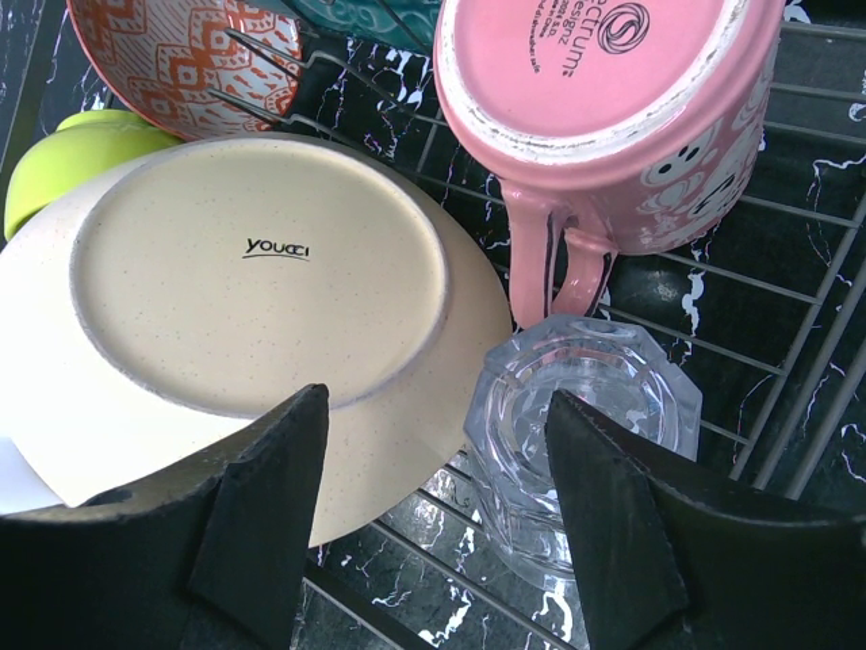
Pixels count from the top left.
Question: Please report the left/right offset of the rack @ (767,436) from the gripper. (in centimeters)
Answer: right 14.2

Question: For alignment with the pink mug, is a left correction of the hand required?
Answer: Nope.

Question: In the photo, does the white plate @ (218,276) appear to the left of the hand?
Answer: Yep.

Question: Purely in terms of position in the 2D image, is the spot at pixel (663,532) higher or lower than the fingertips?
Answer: Lower.

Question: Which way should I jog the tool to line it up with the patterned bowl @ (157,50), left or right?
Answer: left

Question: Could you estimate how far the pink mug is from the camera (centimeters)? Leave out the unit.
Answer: 12.3

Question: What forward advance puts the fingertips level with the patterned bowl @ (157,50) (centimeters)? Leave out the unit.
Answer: 23.6

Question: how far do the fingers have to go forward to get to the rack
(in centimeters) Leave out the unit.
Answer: 2.8

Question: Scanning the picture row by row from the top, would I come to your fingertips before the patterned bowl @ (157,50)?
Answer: Nope.

